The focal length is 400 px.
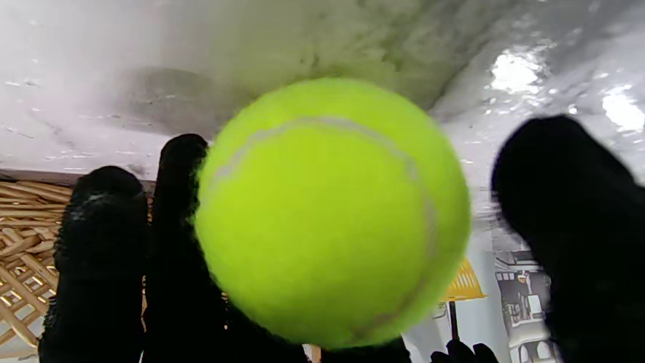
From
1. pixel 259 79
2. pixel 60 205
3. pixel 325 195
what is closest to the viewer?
pixel 325 195

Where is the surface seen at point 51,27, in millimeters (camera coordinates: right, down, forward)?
(-53, -30, 70)

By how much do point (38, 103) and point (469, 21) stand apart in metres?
0.109

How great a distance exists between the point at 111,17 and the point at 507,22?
0.255ft

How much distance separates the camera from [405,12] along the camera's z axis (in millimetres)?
78

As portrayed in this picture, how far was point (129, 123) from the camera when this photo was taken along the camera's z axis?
11.9 centimetres

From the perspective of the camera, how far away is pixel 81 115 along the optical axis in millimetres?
111

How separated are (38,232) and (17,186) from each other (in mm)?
32

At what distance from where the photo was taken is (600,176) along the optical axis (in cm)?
7.2

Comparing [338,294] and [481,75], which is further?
[481,75]

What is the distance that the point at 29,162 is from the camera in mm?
152

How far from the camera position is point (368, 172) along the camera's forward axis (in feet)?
0.240

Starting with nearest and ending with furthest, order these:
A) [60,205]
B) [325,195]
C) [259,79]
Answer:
[325,195], [259,79], [60,205]

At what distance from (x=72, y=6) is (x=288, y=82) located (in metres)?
0.051

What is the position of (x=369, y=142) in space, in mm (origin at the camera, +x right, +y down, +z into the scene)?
(8, -7, 73)

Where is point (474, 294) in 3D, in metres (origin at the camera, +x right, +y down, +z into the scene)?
(0.148, 0.111, 0.418)

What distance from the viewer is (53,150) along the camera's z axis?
5.45 inches

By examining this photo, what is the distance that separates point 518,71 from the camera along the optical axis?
10.5cm

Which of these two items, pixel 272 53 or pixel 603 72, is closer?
pixel 272 53

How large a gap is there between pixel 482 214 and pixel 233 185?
0.333 metres

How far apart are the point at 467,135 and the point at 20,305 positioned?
19.2cm

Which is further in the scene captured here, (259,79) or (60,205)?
(60,205)

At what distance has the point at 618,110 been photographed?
13.7 centimetres
